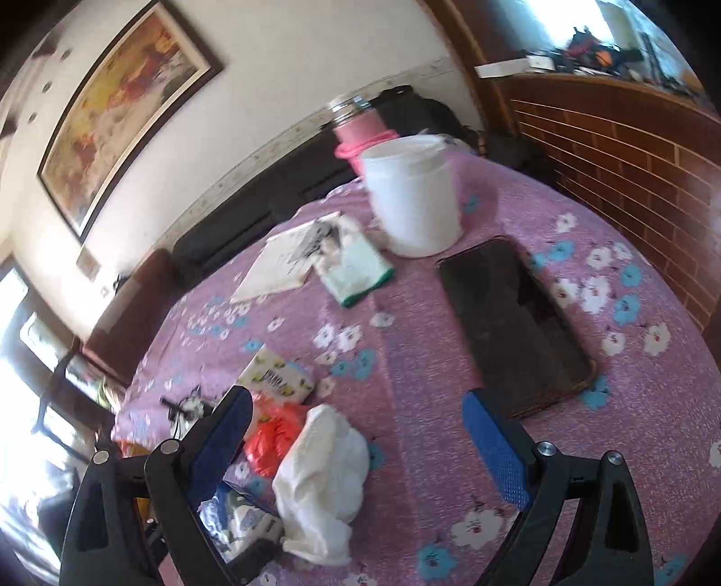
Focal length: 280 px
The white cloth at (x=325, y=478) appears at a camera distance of 12.9 centimetres.
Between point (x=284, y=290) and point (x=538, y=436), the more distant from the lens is point (x=284, y=290).
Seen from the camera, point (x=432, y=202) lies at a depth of 22.4 centimetres.
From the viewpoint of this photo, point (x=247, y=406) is 9.9 centimetres away.
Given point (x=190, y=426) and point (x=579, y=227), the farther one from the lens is point (x=190, y=426).
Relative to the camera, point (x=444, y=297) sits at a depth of 22.5 centimetres.
